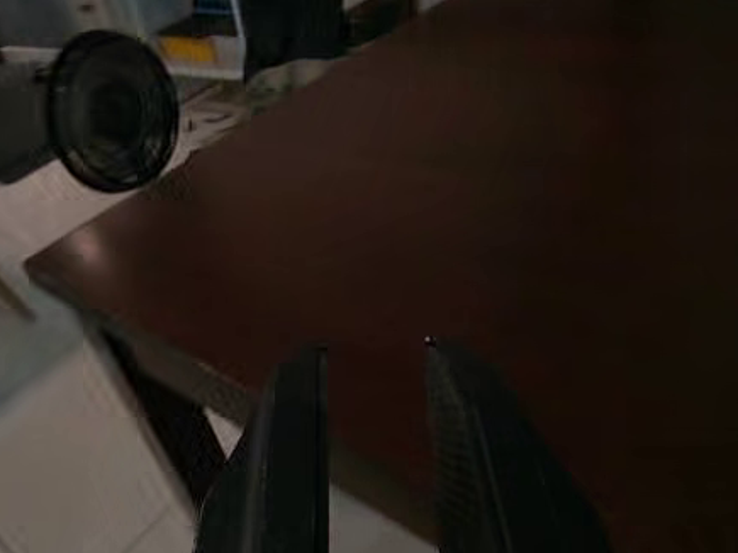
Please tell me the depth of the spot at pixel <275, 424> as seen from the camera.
8.1cm.

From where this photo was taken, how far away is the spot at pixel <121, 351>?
41.3cm.

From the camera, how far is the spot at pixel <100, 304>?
37.1cm.

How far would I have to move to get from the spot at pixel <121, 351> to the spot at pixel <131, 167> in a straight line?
107.8cm.

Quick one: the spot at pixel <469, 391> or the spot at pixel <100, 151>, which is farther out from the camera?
The spot at pixel <100, 151>.

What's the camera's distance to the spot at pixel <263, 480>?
7.4cm.

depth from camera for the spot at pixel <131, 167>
139.8cm.

